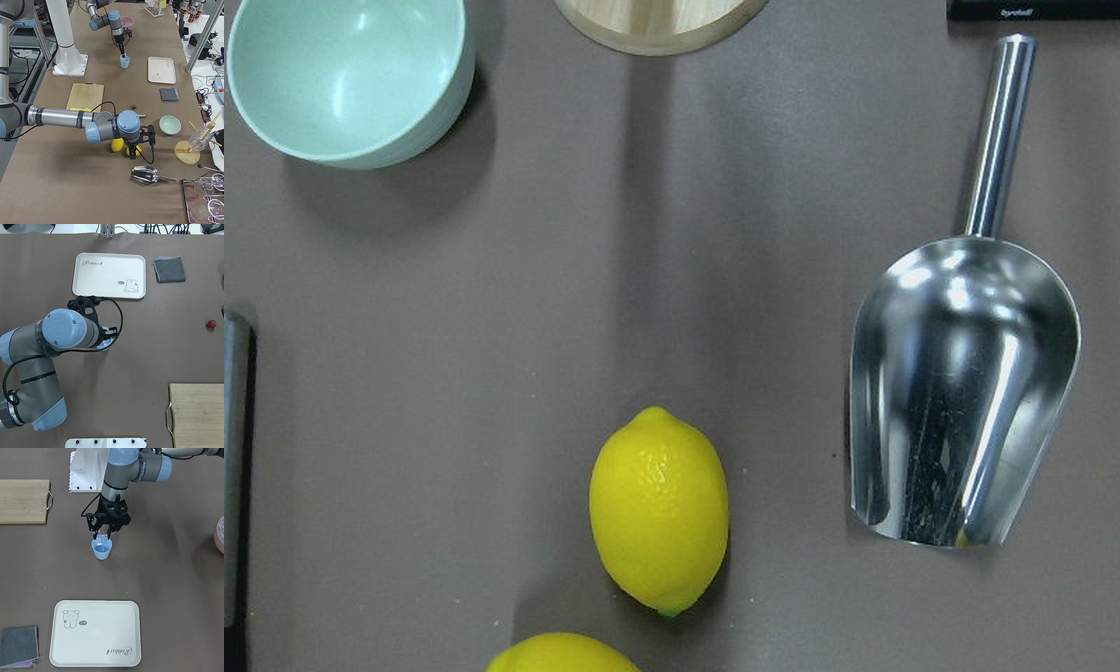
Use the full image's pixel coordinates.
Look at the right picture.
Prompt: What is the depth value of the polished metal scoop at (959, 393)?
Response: 30.3 centimetres.

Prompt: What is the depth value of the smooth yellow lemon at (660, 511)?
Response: 27.5 centimetres.

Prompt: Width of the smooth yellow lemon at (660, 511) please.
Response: 7.1 centimetres.

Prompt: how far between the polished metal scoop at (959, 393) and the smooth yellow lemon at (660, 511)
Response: 15.0 centimetres.

